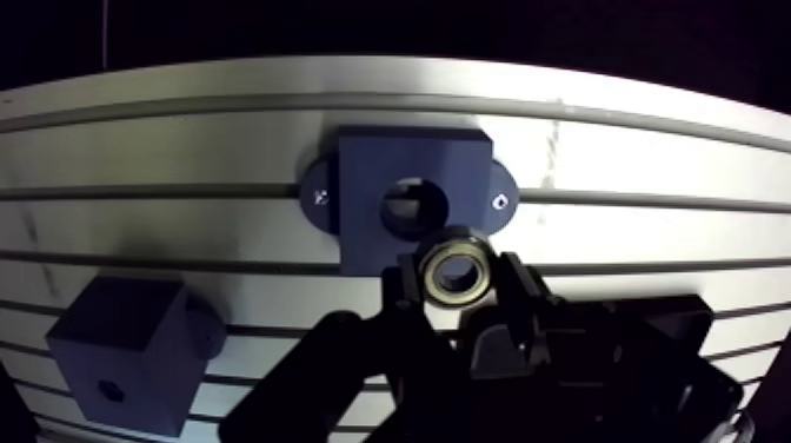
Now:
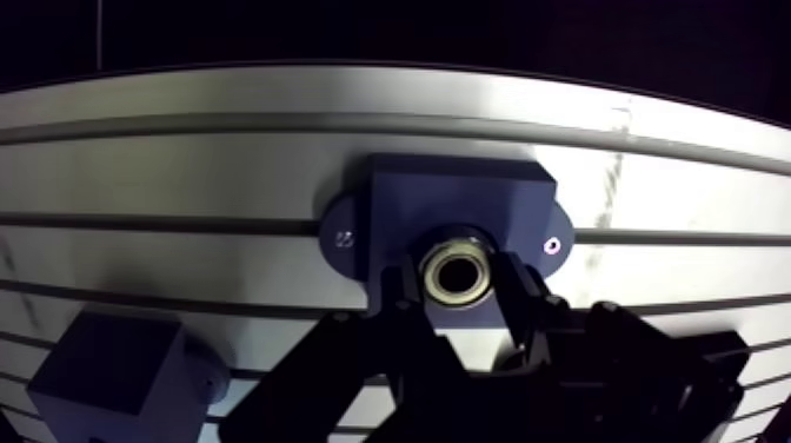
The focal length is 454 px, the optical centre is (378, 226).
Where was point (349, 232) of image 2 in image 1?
[324, 192]
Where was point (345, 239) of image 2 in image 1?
[321, 198]
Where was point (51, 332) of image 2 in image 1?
[65, 299]
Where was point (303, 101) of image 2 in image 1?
[284, 85]
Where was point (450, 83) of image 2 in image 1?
[403, 66]
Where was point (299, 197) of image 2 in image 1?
[282, 164]
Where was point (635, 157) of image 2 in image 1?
[572, 124]
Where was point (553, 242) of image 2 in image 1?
[501, 199]
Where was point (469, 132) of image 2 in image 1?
[422, 106]
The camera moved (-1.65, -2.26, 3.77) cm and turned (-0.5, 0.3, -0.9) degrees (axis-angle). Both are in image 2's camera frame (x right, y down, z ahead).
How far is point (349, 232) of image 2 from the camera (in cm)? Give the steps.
Match in image 1: (324, 192)
Lens distortion: small
With the camera's turn undone = (324, 192) rotated by (0.5, -0.3, 0.9) degrees = (322, 187)
Shift in y = 187 - 232 = -45 px
Pixels from centre = 187 - 226 = -39 px
Depth = (focal length * move down - pixels from centre * move ahead) / shift = (454 * (-2.26) - (-39) * 3.77) / (-45) = (-1026.04 - (-147.03)) / (-45) = -879.01 / (-45) = 19.5 cm
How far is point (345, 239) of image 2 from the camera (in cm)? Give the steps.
Match in image 1: (321, 198)
Lens distortion: small
With the camera's turn undone = (321, 198) rotated by (0.5, -0.3, 0.9) degrees = (319, 193)
Shift in y = 193 - 239 = -46 px
Pixels from centre = 193 - 226 = -33 px
Depth = (focal length * move down - pixels from centre * move ahead) / shift = (454 * (-2.26) - (-33) * 3.77) / (-46) = (-1026.04 - (-124.41)) / (-46) = -901.63 / (-46) = 19.6 cm
